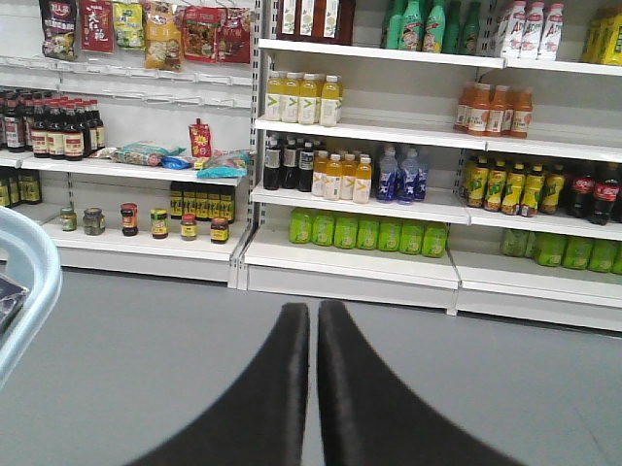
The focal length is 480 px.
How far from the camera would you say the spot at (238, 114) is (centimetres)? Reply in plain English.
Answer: Depth: 219 cm.
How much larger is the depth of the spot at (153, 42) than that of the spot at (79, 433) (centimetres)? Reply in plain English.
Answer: About 78 cm further away.
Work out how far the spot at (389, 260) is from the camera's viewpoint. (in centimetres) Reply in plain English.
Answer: Maybe 207 cm.
